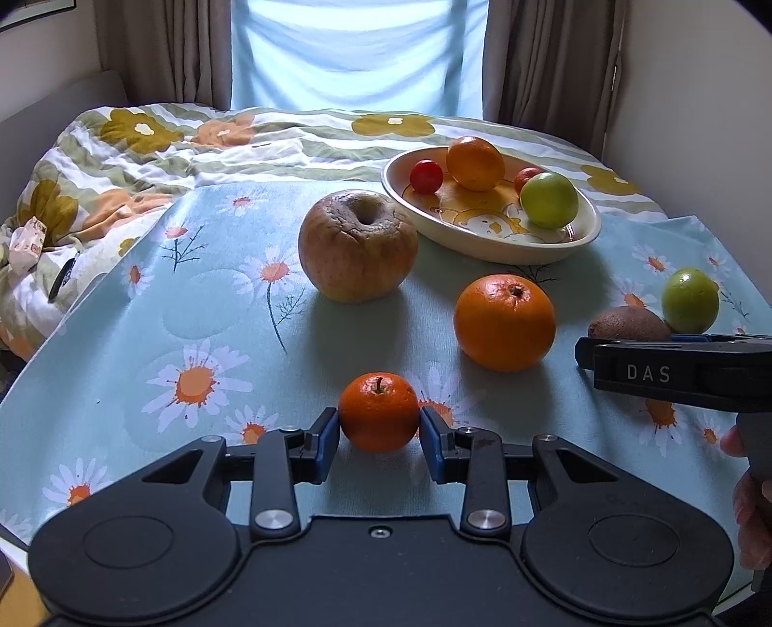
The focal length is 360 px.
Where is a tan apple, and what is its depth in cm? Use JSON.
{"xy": [357, 242], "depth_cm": 18.6}
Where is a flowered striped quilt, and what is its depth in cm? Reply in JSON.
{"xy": [116, 166], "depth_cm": 76.3}
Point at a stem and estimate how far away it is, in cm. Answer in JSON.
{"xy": [269, 284], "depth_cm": 24.3}
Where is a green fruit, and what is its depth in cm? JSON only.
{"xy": [548, 197], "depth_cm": 26.5}
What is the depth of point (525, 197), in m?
0.279
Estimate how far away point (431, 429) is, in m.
0.118
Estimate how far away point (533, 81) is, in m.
1.093
